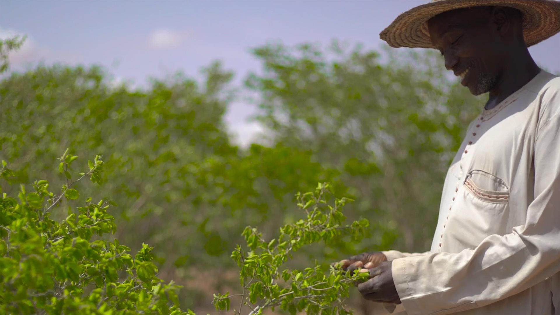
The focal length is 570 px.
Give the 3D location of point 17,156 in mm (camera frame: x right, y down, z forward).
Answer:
(-3061, -12, 6676)

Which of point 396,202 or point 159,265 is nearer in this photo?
point 159,265

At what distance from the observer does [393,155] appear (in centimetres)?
1414

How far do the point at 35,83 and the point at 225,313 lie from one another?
7.09 m

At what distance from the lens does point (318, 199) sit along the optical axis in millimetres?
2652

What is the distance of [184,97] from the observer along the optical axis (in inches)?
600

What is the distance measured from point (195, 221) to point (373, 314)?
10.1 meters

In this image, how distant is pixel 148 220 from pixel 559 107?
10119mm

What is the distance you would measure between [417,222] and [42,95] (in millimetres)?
9591

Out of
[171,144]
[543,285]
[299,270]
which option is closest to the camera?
[543,285]

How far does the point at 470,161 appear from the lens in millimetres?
2350

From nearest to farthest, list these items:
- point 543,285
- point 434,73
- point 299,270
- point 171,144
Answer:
point 543,285
point 299,270
point 171,144
point 434,73

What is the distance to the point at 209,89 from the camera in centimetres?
1619

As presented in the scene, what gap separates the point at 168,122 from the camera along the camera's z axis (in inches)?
488

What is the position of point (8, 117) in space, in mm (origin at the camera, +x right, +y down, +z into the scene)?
(-3241, -479, 6848)

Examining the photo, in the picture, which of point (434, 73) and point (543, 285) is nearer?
point (543, 285)

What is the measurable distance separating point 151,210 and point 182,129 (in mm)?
3283

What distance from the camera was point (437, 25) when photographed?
2549mm

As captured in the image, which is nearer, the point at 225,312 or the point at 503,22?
the point at 503,22

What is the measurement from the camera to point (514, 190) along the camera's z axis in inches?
83.4

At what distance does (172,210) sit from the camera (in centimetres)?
1184

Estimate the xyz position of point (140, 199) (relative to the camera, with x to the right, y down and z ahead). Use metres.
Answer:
(-2.45, 0.74, 10.08)

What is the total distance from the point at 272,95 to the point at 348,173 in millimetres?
3009
